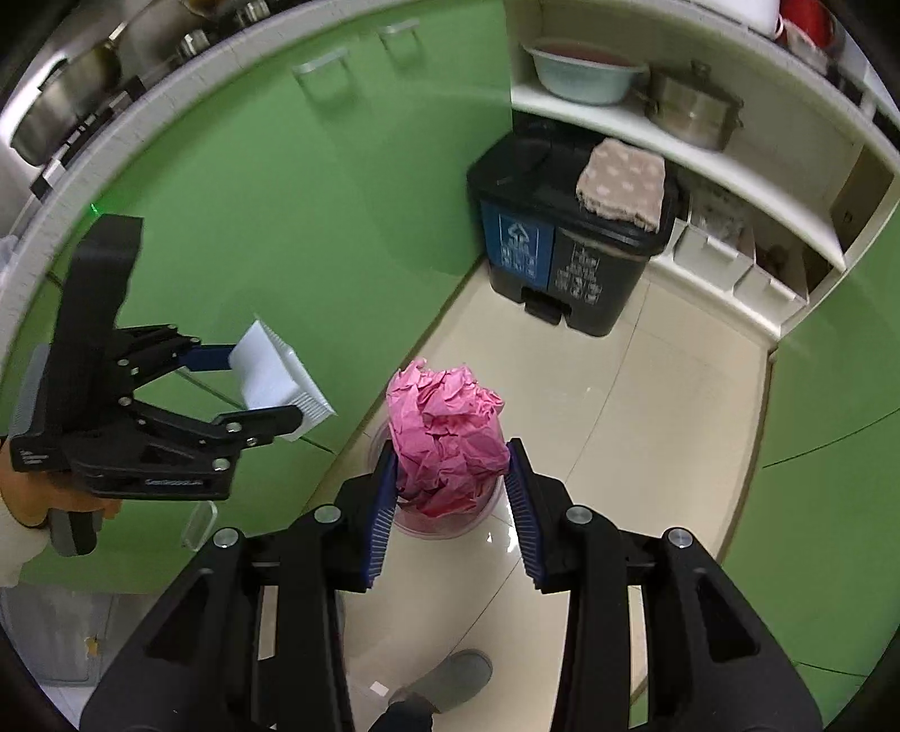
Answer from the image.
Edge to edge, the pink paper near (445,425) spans 3.8 cm.
